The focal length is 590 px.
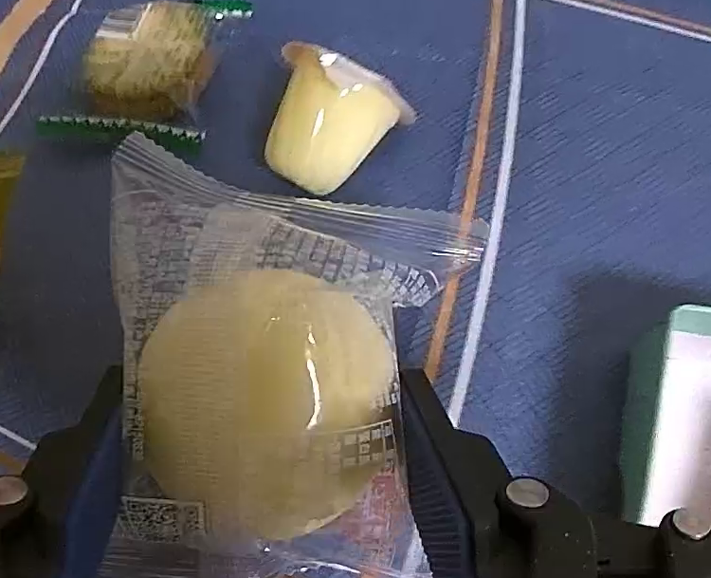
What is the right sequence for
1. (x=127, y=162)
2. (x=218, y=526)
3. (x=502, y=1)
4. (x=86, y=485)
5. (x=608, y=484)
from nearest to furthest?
1. (x=86, y=485)
2. (x=218, y=526)
3. (x=127, y=162)
4. (x=608, y=484)
5. (x=502, y=1)

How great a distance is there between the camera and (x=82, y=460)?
0.265 ft

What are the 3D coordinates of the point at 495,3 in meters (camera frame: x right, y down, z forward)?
(0.062, -0.114, 0.216)

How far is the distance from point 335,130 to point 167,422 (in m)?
0.10

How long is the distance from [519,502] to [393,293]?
5.1 cm

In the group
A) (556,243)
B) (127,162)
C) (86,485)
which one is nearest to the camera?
(86,485)

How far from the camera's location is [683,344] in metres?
0.14

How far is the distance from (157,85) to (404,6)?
0.343 feet

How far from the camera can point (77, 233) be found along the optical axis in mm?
180

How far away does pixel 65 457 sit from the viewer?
3.18 inches

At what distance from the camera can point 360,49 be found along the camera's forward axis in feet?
0.68

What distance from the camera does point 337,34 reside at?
211 mm

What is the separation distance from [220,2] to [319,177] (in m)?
0.10

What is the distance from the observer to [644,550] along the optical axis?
75mm

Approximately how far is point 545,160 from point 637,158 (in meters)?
0.04

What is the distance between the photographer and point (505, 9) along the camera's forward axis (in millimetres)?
214

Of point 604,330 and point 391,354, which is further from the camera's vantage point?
point 604,330

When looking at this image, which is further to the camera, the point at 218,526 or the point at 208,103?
the point at 208,103

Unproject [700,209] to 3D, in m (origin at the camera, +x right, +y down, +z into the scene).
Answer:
(0.121, -0.023, 0.175)

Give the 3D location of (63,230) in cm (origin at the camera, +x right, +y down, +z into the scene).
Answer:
(-9.9, -1.9, 18.1)

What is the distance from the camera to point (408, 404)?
10.8cm

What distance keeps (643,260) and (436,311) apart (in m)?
0.07

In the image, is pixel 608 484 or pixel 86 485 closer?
pixel 86 485
